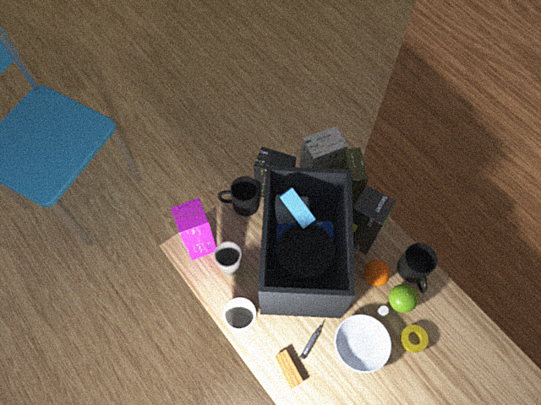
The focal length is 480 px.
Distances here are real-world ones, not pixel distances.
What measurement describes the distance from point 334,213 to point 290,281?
226 millimetres

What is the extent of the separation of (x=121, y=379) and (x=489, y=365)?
4.649 ft

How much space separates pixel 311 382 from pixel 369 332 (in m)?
0.19

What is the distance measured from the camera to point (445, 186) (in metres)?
1.58

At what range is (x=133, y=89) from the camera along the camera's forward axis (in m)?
2.56

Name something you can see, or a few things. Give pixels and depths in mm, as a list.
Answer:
- cup [228, 257]: 1235 mm
- box [193, 229]: 1086 mm
- mug [243, 192]: 1328 mm

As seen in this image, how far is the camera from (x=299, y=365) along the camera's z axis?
1.14m

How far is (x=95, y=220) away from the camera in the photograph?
7.334ft

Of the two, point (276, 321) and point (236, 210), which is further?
point (236, 210)

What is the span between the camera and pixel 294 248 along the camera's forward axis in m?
1.18

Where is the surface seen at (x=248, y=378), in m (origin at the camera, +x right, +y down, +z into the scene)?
(-0.091, 0.714, 1.938)

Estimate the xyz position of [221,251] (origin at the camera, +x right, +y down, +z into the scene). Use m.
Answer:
(-0.123, 0.123, 1.186)

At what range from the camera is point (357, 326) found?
116.8 centimetres

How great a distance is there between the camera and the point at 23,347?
6.526 feet

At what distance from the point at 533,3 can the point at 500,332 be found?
0.75 m

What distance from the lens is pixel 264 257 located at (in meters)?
1.02

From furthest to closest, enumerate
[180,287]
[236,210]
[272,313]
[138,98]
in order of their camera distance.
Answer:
[138,98], [180,287], [236,210], [272,313]
